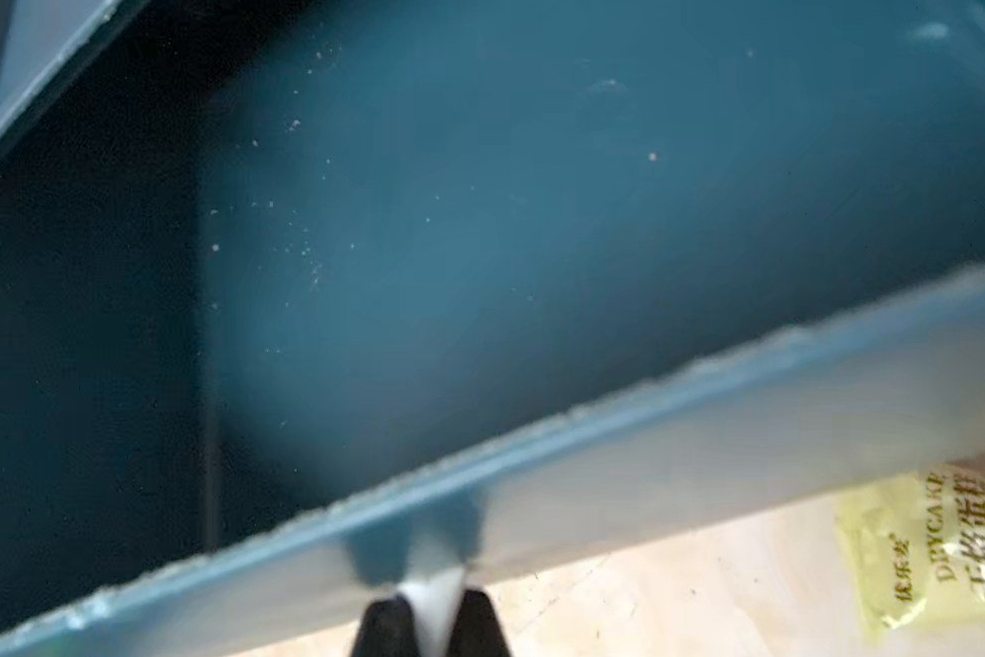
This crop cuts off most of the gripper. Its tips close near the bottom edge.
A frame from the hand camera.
The small pale yellow packet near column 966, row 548, relative to the gripper: left side or right side? Tell me briefly.
Pretty sure it's right.

Would the gripper still be short of the small pale yellow packet after advancing 4.4 cm in the direction it points? Return a boolean.
True

